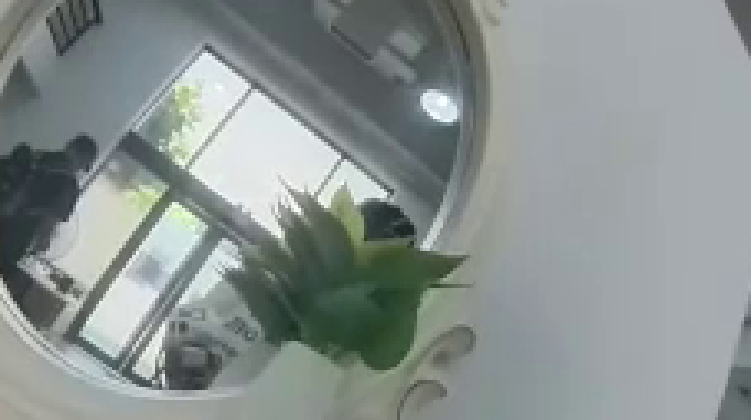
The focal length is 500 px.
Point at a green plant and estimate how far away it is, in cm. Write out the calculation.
Location: (332, 292)
Edge pixels: (268, 242), (414, 326)
Size in pixels = sqrt((414 - 268)^2 + (326 - 242)^2) = 168 px
Physical size: about 11.8 cm
Distance from the camera = focal length * physical size / size in pixels = 500 * 11.8 / 168 = 35.1 cm
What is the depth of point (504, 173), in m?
0.537
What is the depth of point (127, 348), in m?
0.393
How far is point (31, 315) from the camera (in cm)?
36.2
